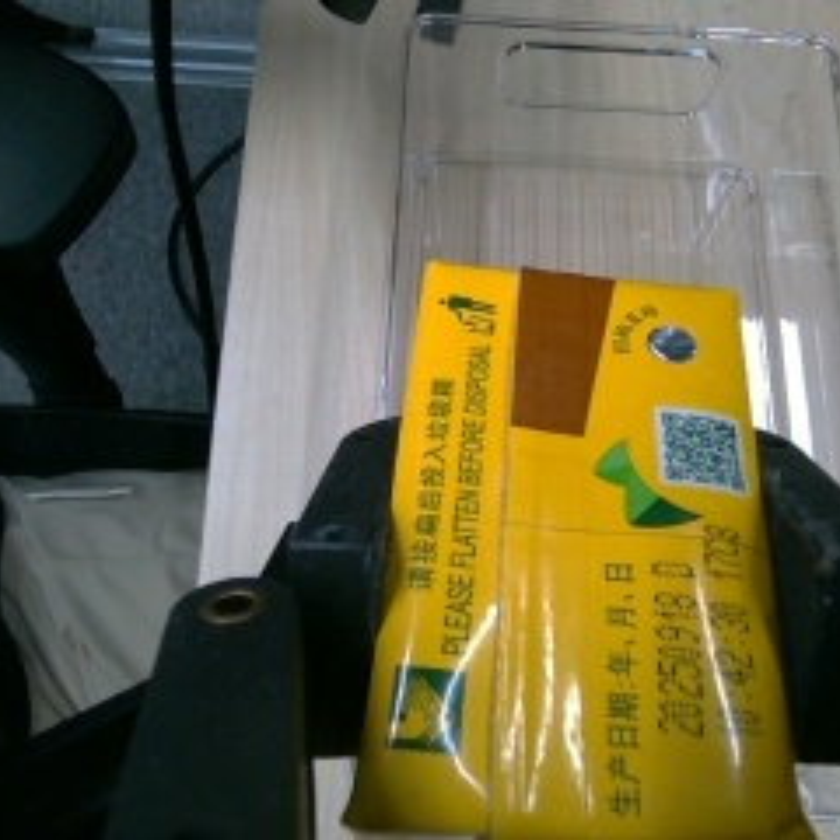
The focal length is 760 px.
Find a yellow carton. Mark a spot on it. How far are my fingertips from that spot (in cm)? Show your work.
Where the fingertips would meet: at (546, 464), depth ≈ 11.2 cm
Yellow carton: at (575, 705), depth ≈ 7.2 cm
Ahead = object depth - fingertip depth = 7.2 - 11.2 = -4.0 cm
Right of the fingertips ≈ 0.0 cm
Down from the fingertips ≈ 2.1 cm
Total distance = √(ahead² + right² + down²) = √((-4.0)² + 0.0² + 2.1²) = 4.5 cm
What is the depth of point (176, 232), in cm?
101.2
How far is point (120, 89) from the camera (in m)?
1.094
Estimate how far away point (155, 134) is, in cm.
107.4
